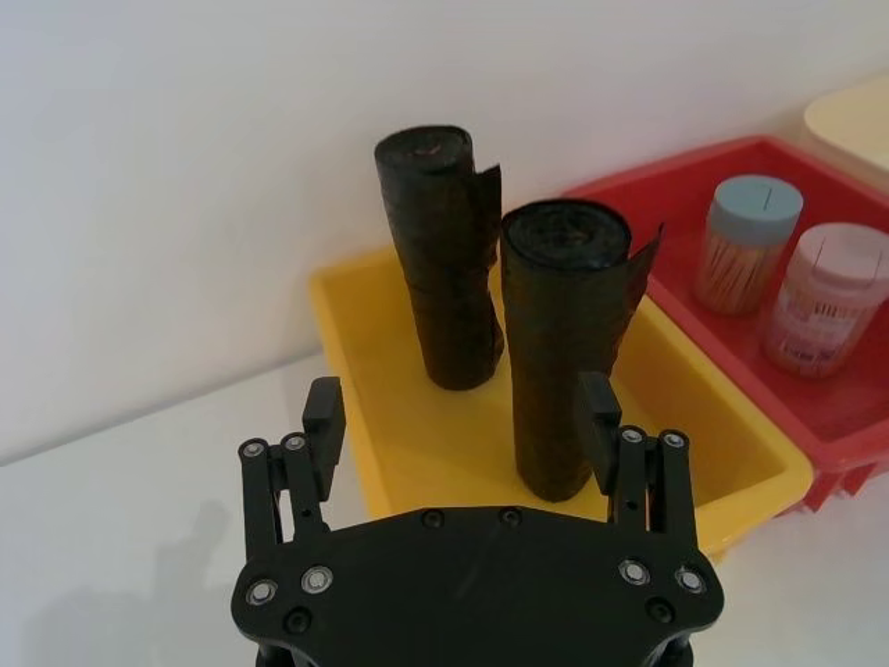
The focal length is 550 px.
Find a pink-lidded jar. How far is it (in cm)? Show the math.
Position in the image: (835, 288)
Edge pixels: (806, 375), (857, 225)
Apparent size = sqrt((857 - 806)^2 + (375 - 225)^2) = 158 px
True size ≈ 9.1 cm
Depth = focal length * true size / apparent size = 550 * 9.1 / 158 = 31.7 cm
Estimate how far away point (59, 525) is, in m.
0.31
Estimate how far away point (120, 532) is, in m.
0.31
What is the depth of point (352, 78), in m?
0.29
